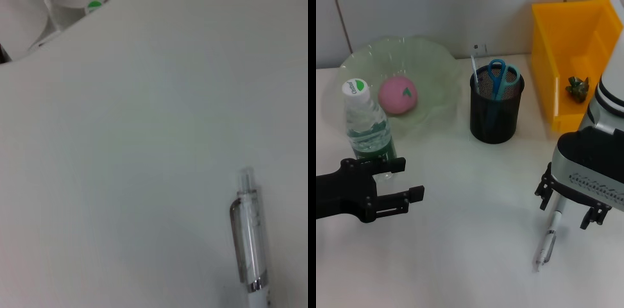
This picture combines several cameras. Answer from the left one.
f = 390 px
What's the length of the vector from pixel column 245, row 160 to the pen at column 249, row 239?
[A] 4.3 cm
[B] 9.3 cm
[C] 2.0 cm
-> [A]
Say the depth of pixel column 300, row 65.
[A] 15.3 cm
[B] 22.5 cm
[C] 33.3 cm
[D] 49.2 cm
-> [B]
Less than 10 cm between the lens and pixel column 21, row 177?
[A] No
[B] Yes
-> [A]
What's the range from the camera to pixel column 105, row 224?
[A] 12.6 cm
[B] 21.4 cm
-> [B]
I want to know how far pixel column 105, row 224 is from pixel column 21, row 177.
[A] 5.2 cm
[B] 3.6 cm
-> [A]
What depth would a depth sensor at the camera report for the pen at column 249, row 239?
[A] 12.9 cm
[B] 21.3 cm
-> [B]
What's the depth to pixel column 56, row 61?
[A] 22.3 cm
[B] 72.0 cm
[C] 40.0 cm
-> [A]
